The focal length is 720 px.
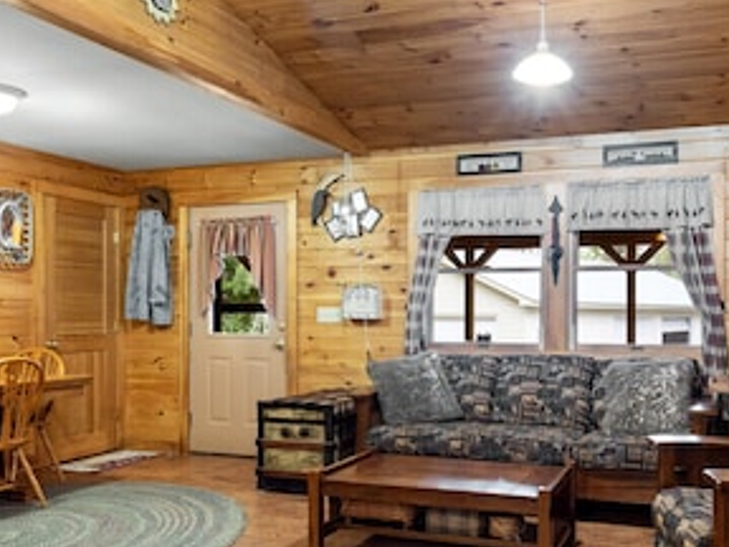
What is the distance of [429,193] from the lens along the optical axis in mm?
5221

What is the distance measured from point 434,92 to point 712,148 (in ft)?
5.90

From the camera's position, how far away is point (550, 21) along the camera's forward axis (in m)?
3.85

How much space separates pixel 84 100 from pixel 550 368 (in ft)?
10.2

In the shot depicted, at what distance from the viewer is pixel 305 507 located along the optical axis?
4271 mm

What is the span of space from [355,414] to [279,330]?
53.0 inches

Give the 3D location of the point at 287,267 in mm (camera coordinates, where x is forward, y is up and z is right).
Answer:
(5749, 31, -550)

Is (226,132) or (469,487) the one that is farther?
(226,132)

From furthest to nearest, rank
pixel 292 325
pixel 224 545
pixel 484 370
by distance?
pixel 292 325 → pixel 484 370 → pixel 224 545

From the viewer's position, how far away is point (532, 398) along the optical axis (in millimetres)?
4442

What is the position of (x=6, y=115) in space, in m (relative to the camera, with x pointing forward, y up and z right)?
(4.74, 0.91, -2.05)

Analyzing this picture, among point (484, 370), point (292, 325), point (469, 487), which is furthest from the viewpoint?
point (292, 325)

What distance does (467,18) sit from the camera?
3954mm

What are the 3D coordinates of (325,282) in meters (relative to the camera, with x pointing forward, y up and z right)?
(5.61, -0.08, -0.26)

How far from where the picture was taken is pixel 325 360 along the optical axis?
18.3 feet

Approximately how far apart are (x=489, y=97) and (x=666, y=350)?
1989 mm

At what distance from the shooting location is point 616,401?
4.09 meters

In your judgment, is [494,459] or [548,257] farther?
[548,257]

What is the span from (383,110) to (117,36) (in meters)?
1.89

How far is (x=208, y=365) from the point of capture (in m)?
6.05

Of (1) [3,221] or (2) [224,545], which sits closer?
(2) [224,545]

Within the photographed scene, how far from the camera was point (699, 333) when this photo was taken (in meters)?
4.34

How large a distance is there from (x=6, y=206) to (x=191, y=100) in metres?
1.91
